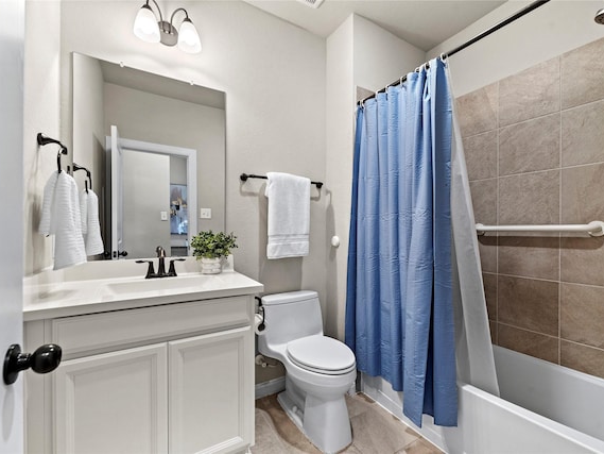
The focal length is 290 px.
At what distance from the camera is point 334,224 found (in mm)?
2156

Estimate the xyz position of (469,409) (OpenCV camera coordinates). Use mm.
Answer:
(752, 815, 1284)

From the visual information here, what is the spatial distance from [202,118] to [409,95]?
1.19 m

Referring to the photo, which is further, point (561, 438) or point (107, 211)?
point (107, 211)

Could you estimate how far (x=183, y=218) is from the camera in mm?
1734

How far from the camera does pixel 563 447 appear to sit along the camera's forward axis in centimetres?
97

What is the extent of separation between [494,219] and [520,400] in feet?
3.44

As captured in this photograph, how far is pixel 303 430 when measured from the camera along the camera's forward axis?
5.33 ft

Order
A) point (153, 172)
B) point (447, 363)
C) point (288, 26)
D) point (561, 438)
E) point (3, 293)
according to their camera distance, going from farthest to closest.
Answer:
1. point (288, 26)
2. point (153, 172)
3. point (447, 363)
4. point (561, 438)
5. point (3, 293)

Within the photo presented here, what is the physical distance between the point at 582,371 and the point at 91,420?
2229 millimetres

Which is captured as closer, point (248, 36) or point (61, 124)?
point (61, 124)

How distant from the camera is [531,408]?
1566 millimetres

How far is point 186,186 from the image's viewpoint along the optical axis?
1.74 metres

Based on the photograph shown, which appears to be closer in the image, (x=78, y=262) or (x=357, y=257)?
(x=78, y=262)

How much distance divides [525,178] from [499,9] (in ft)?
3.66

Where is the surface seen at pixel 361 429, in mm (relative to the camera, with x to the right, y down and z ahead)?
(336, 1127, 1633)

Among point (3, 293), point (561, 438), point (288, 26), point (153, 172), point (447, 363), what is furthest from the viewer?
point (288, 26)

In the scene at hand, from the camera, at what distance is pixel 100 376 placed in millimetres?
1103

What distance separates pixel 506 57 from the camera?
1813 millimetres

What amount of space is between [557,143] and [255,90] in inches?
70.8

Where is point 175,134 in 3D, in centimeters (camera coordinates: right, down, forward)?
(-72, -53, 172)

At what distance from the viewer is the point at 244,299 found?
1357 millimetres

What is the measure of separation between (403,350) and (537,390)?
0.80m
